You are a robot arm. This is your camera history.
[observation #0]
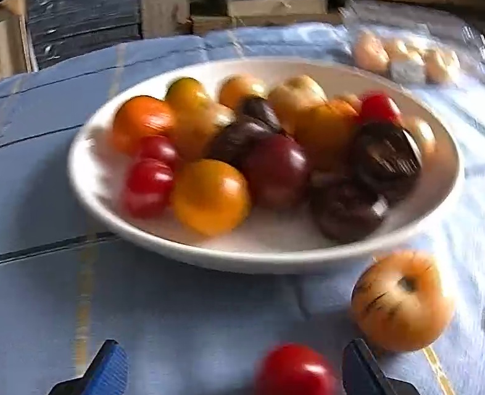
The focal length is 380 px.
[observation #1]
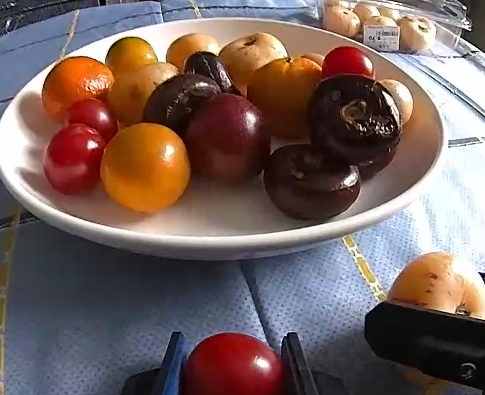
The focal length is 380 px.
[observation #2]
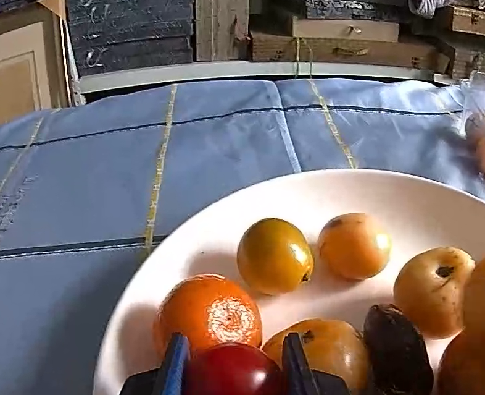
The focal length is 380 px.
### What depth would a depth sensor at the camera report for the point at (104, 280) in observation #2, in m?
0.215

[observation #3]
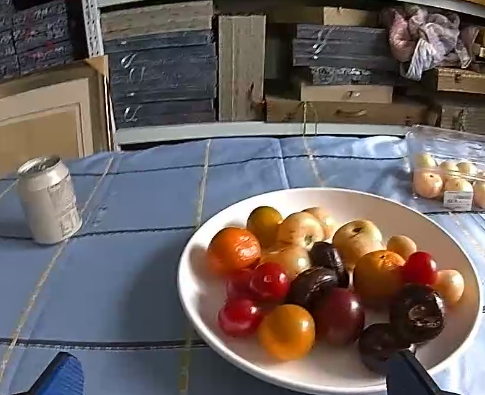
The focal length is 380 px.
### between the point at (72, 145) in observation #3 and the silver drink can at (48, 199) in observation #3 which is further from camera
point at (72, 145) in observation #3

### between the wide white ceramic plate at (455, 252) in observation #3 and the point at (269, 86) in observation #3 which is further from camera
point at (269, 86) in observation #3

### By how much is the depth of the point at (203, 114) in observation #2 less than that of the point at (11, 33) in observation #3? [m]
0.828

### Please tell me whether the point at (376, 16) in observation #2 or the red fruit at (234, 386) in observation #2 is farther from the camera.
point at (376, 16) in observation #2

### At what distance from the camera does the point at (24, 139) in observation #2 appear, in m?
0.372

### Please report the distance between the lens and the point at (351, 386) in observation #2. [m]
0.119

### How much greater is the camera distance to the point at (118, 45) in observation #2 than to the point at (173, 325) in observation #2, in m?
0.953

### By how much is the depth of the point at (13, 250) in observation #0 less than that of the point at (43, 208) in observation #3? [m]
0.167

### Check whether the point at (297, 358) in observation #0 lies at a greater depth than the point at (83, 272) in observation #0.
No

